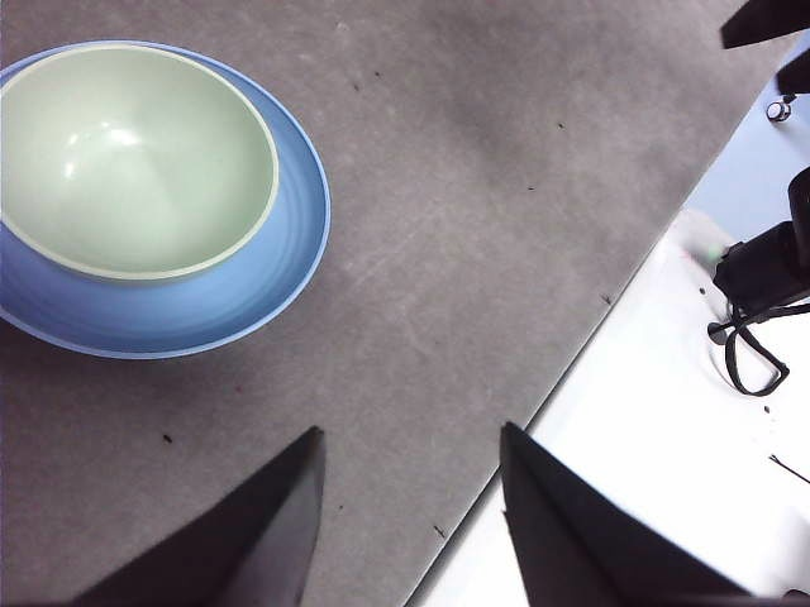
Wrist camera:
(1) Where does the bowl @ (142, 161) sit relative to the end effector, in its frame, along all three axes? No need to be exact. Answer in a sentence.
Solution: Seen from the gripper's frame, the fingertips reach the bowl @ (142, 161) by moving 161mm left, 31mm up and 243mm forward.
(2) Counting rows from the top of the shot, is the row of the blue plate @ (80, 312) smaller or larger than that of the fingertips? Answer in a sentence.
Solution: The row number is smaller for the blue plate @ (80, 312).
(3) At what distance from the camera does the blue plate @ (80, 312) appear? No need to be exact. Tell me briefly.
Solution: The blue plate @ (80, 312) is at a depth of 280mm.
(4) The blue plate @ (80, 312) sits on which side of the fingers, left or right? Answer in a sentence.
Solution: With the gripper as reference, the blue plate @ (80, 312) sits to the left.
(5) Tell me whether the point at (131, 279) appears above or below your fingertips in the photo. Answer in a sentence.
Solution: The point at (131, 279) appears above the fingertips in the photo.
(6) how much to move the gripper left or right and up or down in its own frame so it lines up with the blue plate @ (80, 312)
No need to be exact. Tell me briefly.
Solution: Move the gripper 163mm left and 31mm down.
